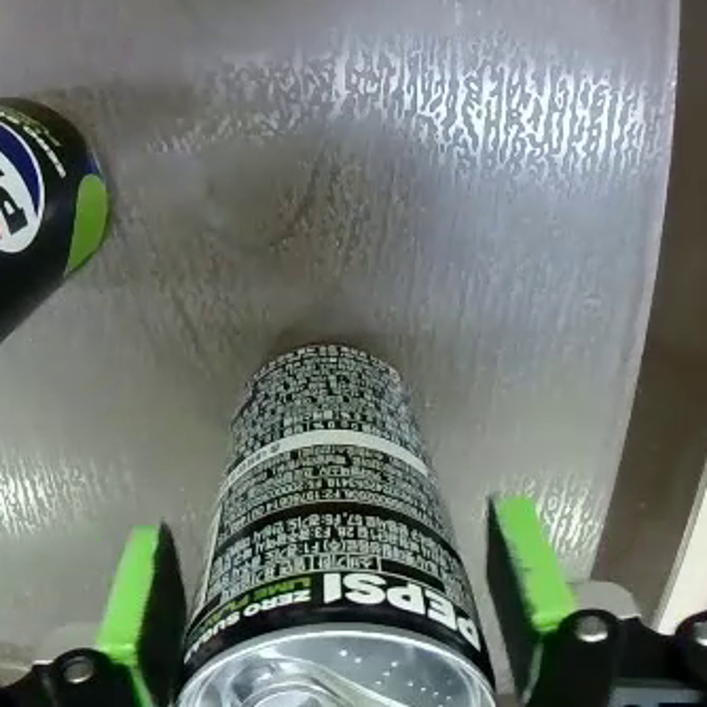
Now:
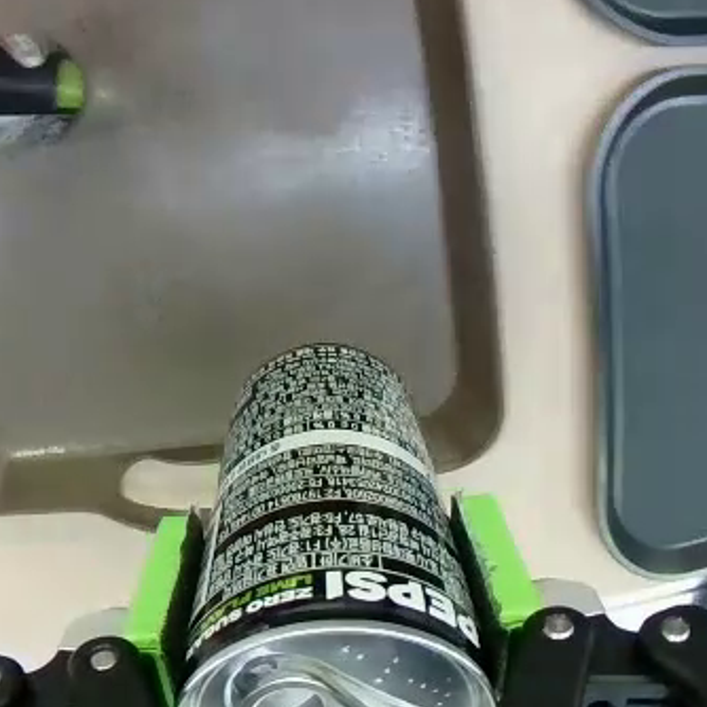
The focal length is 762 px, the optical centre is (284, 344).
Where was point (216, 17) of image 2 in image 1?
[360, 130]
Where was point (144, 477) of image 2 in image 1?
hidden
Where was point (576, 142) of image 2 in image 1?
out of view
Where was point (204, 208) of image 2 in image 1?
hidden
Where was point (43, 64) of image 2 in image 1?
[50, 221]
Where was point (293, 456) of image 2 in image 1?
moved
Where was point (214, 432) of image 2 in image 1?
hidden
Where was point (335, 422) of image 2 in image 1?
moved
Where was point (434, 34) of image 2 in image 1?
[687, 237]
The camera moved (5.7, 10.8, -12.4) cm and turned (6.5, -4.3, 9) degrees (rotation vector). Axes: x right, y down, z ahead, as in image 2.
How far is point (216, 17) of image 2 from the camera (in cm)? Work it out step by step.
Match in image 1: (360, 130)
Lens distortion: too large to triangulate
Depth by eye: about 31.7 cm
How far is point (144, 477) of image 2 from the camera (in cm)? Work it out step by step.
Match in image 1: hidden, so can't triangulate
Depth by eye: about 37.8 cm
